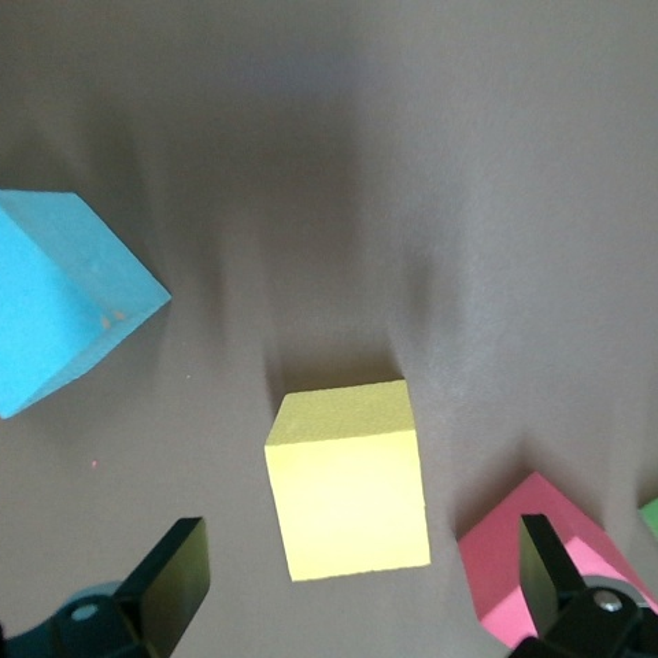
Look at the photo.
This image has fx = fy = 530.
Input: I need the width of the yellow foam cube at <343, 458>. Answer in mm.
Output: Maybe 57 mm.
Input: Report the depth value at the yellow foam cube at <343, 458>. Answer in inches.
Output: Estimated at 8.1 in.
